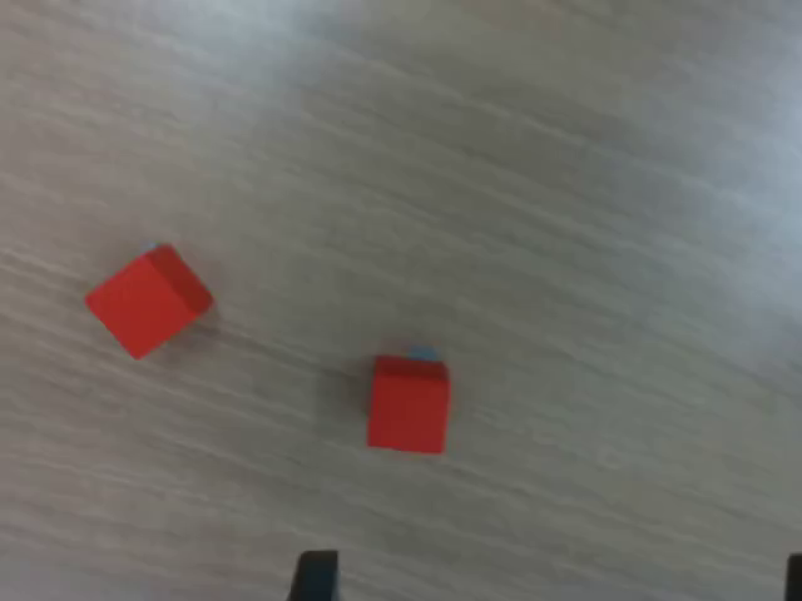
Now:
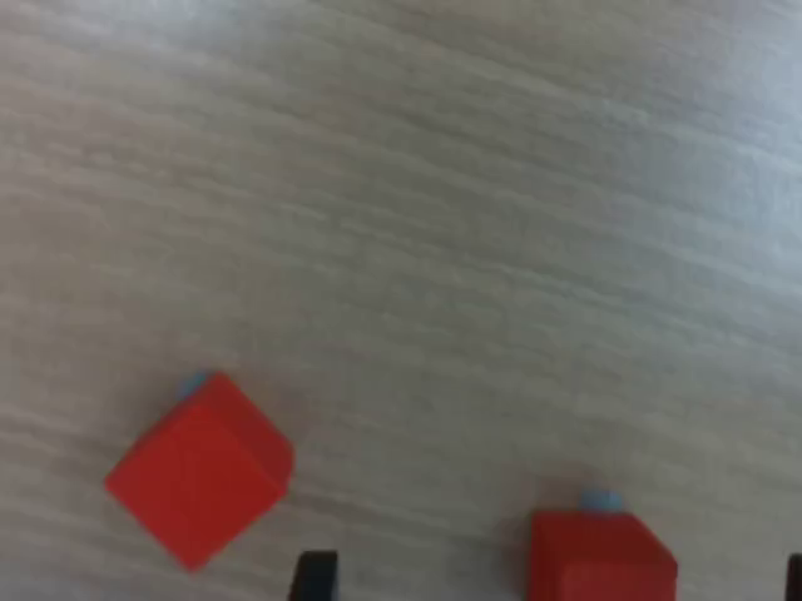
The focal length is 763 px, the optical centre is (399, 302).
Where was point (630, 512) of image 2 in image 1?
[443, 363]
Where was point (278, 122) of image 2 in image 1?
[214, 77]
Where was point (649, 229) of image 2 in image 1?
[465, 169]
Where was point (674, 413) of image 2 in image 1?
[477, 298]
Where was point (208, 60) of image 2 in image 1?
[168, 32]
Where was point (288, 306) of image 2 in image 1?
[216, 203]
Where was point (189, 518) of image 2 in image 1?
[137, 328]
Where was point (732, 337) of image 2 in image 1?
[519, 248]
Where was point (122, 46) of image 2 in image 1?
[112, 20]
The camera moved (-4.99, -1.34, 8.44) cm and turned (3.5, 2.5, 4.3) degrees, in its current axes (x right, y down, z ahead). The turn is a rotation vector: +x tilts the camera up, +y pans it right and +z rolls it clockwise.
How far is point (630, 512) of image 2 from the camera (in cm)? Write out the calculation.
In image 1: (443, 363)
Lens distortion: small
Without the rotation = (443, 363) rotated by (-3.5, -2.5, -4.3) degrees = (416, 408)
Shift in x = 416 - 630 = -214 px
Pixels from centre = 416 - 399 = 17 px
Depth = (focal length × move right - pixels from centre × move ahead) / shift = (763 × (-4.99) - 17 × 8.44) / (-214) = (-3807.37 - 143.48) / (-214) = -3950.85 / (-214) = 18.5 cm
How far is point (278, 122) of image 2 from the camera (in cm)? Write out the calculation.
In image 1: (214, 77)
Lens distortion: small
Without the rotation = (214, 77) rotated by (-3.5, -2.5, -4.3) degrees = (167, 140)
Shift in x = 167 - 278 = -111 px
Pixels from centre = 167 - 399 = -232 px
Depth = (focal length × move right - pixels from centre × move ahead) / shift = (763 × (-4.99) - (-232) × 8.44) / (-111) = (-3807.37 - (-1958.08)) / (-111) = -1849.29 / (-111) = 16.7 cm
